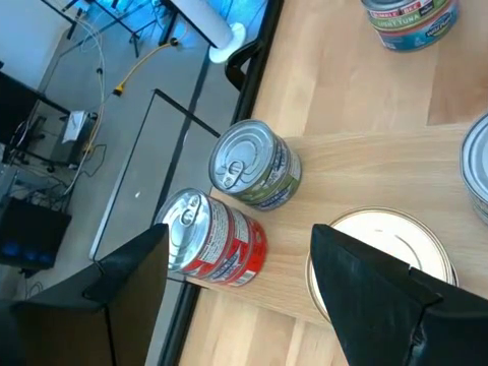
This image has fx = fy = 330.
The horizontal direction the blue-and-red-labelled tin at (409, 40) must move in the image to reach the silver lid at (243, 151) is left.
The vertical direction in the picture that takes the blue-and-red-labelled tin at (409, 40) to the silver lid is down.
